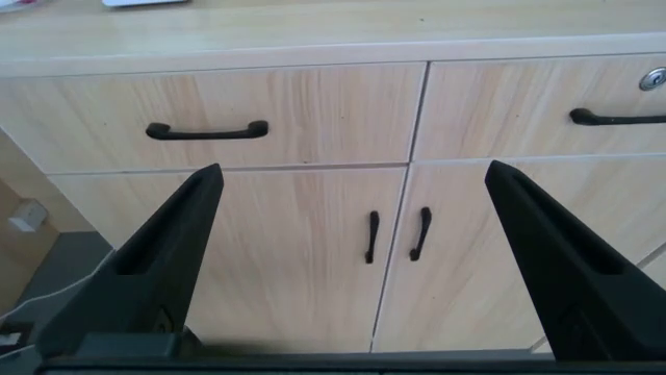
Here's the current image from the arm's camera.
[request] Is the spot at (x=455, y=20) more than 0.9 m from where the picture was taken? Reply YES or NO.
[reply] NO
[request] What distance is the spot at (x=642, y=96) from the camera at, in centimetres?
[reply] That's 37.6 cm.
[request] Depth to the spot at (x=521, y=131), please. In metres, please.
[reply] Close to 0.412 m.
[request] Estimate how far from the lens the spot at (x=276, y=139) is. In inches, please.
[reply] Estimated at 16.0 in.
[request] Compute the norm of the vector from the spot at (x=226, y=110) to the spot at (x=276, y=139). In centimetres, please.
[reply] 6.6 cm
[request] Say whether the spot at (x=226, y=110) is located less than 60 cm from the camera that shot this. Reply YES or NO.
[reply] YES
